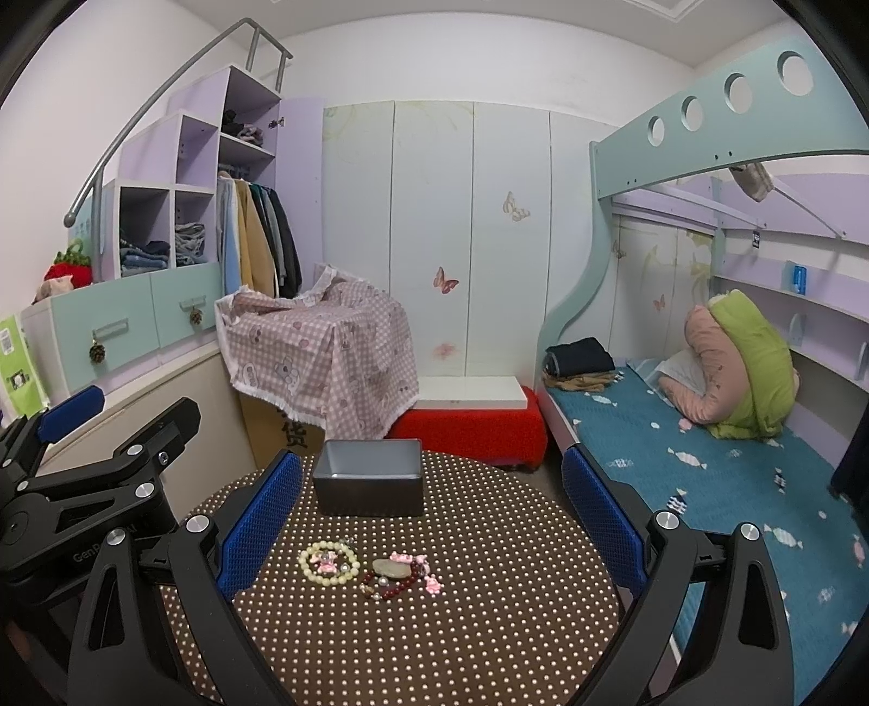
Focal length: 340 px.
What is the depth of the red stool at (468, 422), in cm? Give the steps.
Real size ≈ 67.6 cm
Edges: (399, 417), (546, 429)
Size in pixels = √((546 − 399)² + (429 − 417)²) = 147 px
Distance from the camera = focal length × real size ÷ size in pixels = 340 × 67.6 ÷ 147 = 156.4 cm
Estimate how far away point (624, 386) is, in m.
1.465
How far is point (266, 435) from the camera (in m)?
1.139
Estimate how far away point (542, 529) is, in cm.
38.2
